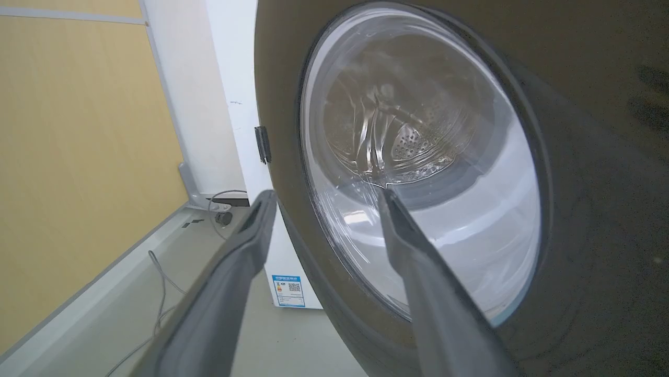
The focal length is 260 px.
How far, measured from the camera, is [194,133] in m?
1.04

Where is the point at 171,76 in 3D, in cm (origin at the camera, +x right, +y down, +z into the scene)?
(-59.7, -39.6, 93.6)

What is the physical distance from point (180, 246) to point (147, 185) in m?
0.26

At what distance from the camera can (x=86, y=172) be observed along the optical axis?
705mm

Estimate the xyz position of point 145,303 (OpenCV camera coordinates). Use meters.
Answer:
(-0.547, 0.358, 0.735)

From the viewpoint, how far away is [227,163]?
1.09 meters

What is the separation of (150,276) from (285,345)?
0.56 m

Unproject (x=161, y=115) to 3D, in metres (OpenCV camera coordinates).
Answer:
(-0.636, -0.248, 0.944)

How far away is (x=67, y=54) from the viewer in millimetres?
634

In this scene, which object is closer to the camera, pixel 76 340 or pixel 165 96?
pixel 76 340

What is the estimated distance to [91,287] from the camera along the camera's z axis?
2.398ft

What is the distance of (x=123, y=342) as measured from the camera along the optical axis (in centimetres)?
62.4

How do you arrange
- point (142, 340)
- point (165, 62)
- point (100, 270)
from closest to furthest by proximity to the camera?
point (142, 340) < point (100, 270) < point (165, 62)

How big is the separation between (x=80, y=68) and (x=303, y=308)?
0.90 meters

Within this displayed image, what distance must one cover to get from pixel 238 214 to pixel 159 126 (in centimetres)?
44.9

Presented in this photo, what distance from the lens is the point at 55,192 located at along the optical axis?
633 millimetres

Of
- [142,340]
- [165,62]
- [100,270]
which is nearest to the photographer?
[142,340]

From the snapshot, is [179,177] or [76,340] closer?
[76,340]

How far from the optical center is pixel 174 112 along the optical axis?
1.00 metres

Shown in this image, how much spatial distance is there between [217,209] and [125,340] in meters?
0.55

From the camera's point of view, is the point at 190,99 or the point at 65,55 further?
the point at 190,99

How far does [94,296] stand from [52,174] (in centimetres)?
38.6

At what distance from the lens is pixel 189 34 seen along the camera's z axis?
0.87 meters
